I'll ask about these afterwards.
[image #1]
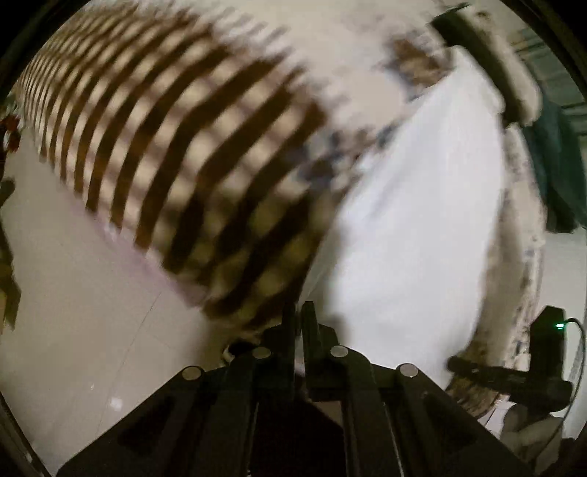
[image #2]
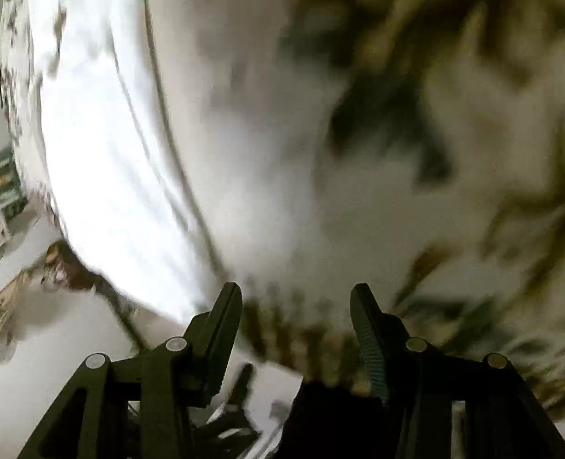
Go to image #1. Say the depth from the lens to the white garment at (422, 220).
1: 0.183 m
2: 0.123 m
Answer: 1
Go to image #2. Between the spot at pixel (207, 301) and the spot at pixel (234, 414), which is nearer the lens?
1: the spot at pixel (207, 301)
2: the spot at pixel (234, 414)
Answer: 2
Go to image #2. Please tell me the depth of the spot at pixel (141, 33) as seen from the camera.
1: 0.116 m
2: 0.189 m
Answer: 2
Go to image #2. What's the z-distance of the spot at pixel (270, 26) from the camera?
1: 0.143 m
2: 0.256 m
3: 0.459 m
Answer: 1
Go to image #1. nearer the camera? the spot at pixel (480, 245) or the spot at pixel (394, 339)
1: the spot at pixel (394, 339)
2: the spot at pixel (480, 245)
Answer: 1
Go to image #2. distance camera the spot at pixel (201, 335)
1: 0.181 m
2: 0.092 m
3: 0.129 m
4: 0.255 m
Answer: 2
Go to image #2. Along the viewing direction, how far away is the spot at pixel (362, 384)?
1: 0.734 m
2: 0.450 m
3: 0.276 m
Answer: 3
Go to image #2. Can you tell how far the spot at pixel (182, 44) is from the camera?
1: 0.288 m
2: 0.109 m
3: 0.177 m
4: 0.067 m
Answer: 3
